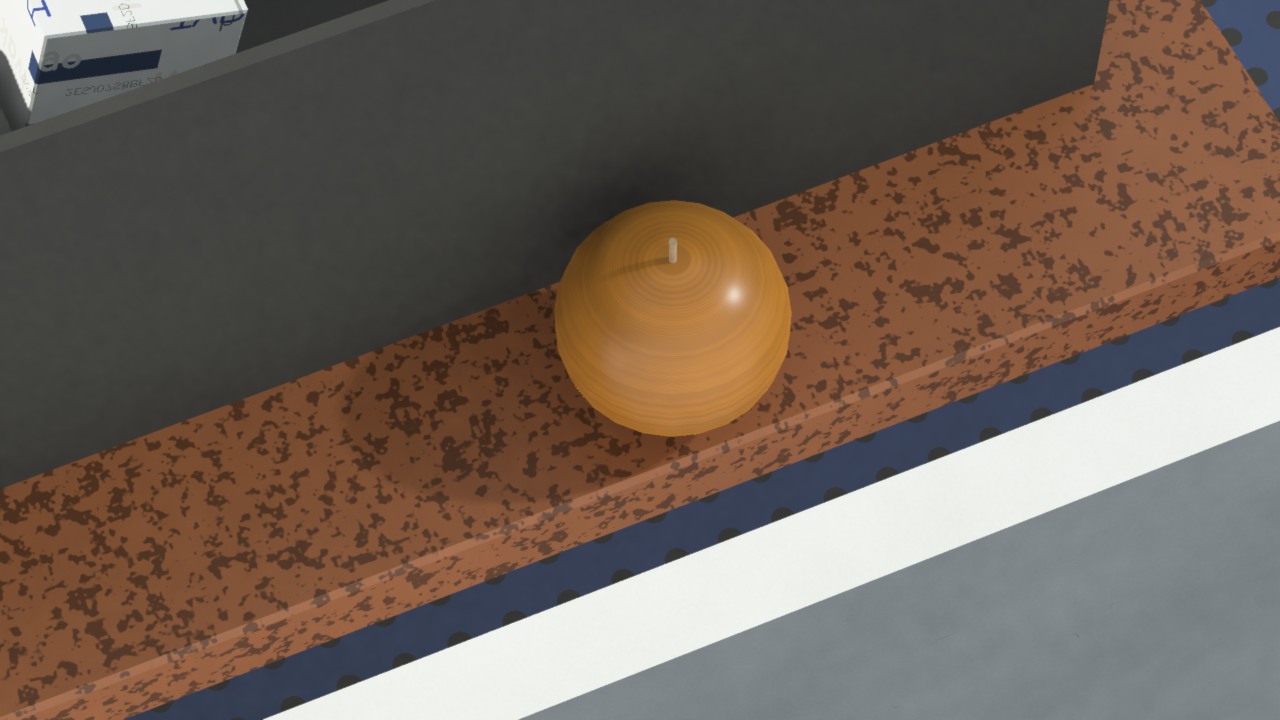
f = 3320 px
Input: Estimate the camera's range to the spot at pixel column 840, row 147. (in inches)
Output: 43.3
Input: Out of the spot at pixel column 1216, row 637 and the spot at pixel column 277, row 392, which one is the farther away?
Output: spot at pixel column 277, row 392
Input: The spot at pixel column 573, row 455 is how far from the camera? (in inches)
Output: 41.8
Input: Camera-to-spot at pixel column 706, row 129 range? (in inches)
Output: 41.6
Input: Is the spot at pixel column 815, row 90 nearer the camera than the spot at pixel column 1103, row 503, or is it the reverse?
Output: spot at pixel column 1103, row 503
